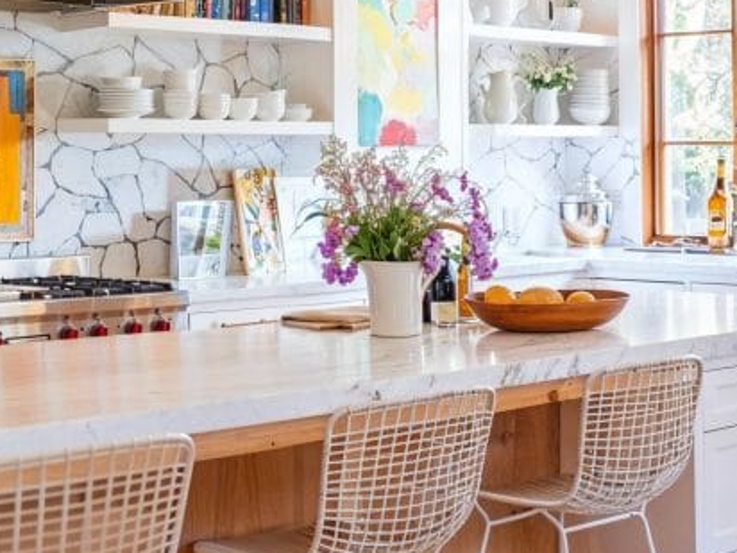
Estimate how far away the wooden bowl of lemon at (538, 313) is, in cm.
371.5
